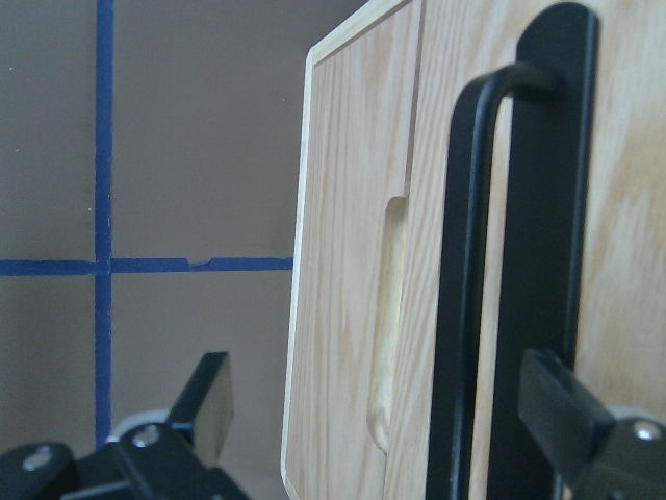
Which is at a greater distance from the camera, the black bar handle seen at (463, 314) or the surface at (640, 442)? -> black bar handle seen at (463, 314)
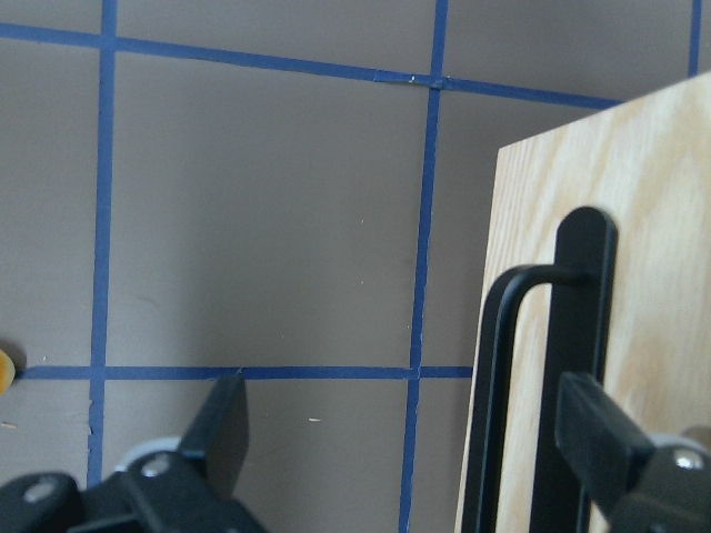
Which is at a greater distance from the camera, the surface at (378, 435) or the surface at (672, 140)? -> surface at (378, 435)
